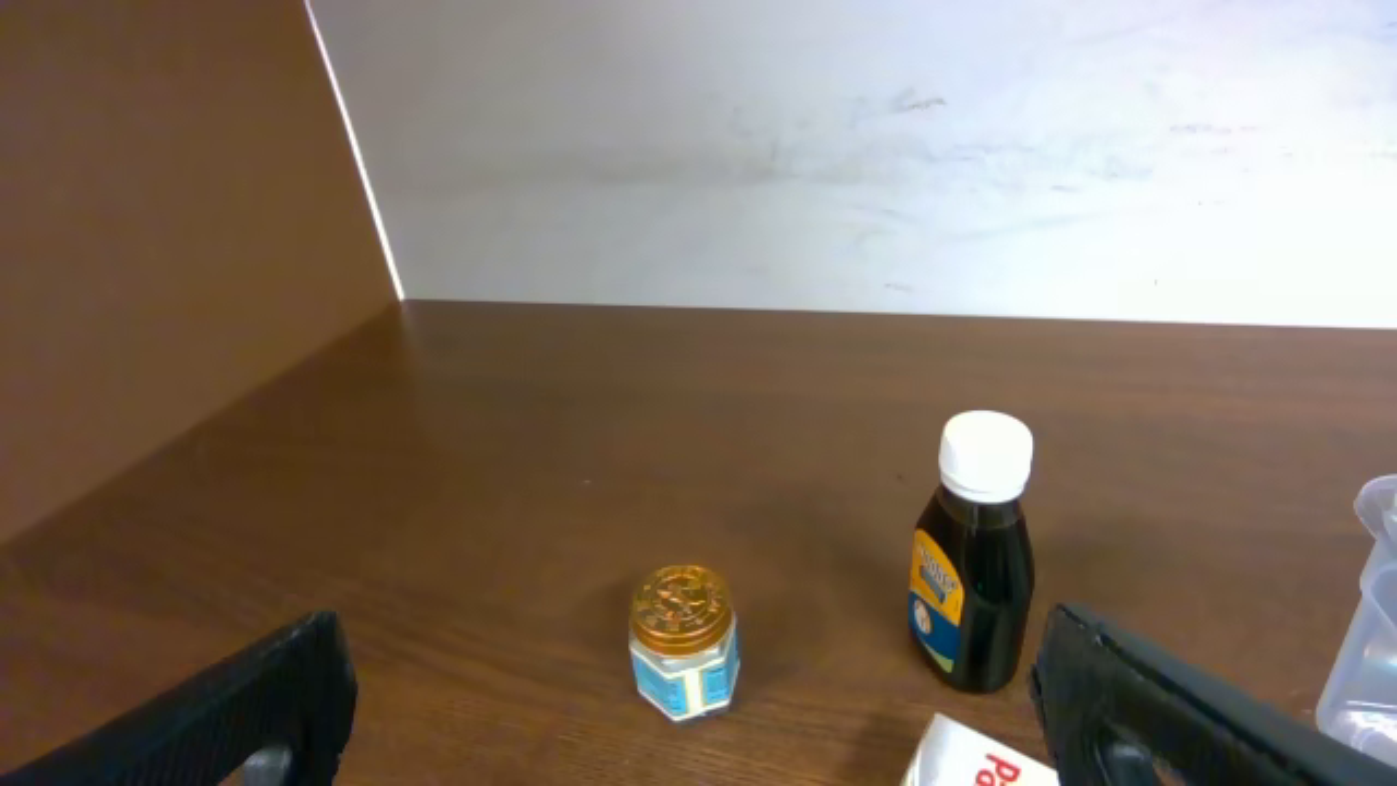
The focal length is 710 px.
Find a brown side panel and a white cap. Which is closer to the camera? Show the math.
Brown side panel: pixel (153, 243), depth ≈ 52.4 cm
White cap: pixel (987, 457), depth ≈ 24.3 cm
Depths: 24.3 < 52.4
Closer to the camera: white cap
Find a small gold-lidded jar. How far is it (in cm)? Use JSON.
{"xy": [682, 640], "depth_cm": 26.0}
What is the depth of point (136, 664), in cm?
33.6
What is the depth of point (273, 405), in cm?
57.2
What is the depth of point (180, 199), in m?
0.54
